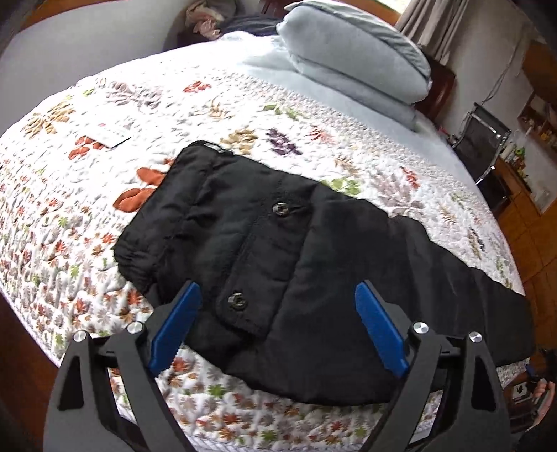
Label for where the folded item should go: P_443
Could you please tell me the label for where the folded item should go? P_443
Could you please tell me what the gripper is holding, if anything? It doesn't appear to be holding anything
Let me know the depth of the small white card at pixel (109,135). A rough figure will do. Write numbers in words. twenty-three centimetres
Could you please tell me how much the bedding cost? I can't tell its price from the photo
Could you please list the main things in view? Black garment with metal snaps, floral quilt, pillows, gripper fingers with blue pads
